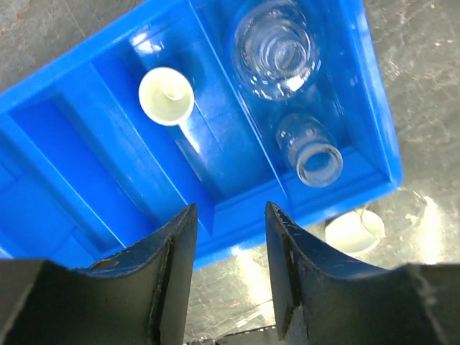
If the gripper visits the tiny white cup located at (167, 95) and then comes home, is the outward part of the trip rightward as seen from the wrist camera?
no
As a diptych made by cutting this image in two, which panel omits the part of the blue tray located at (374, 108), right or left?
left
